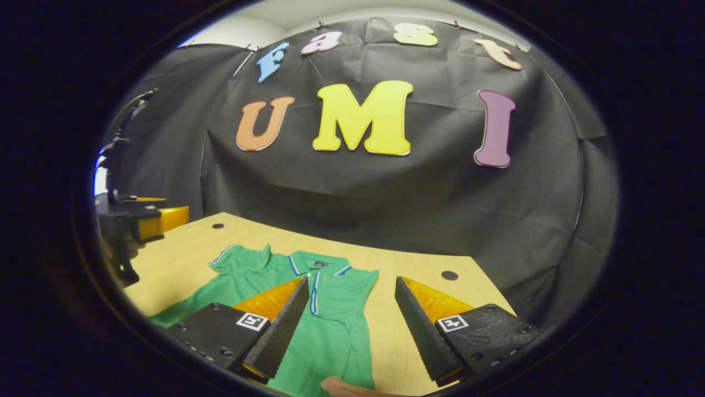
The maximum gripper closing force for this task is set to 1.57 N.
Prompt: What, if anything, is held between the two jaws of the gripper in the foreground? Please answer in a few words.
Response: Nothing; the jaws are open.

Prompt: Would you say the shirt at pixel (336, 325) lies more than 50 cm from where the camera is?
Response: no

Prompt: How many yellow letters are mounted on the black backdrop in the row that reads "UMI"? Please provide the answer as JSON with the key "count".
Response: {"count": 1}

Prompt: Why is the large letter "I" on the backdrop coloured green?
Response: The large letter "I" is not green; it is purple.

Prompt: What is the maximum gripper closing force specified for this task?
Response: 1.57 N

